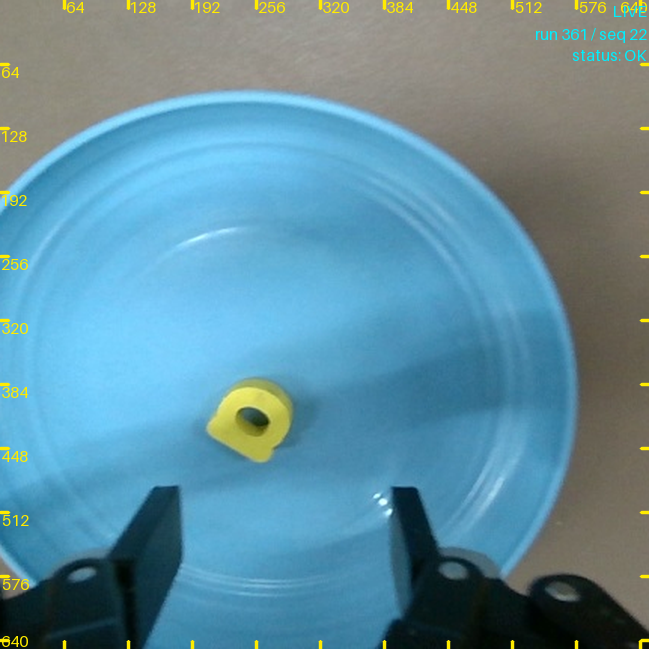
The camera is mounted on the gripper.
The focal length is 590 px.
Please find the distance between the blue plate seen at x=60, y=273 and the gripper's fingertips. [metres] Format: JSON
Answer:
{"value_m": 0.100}
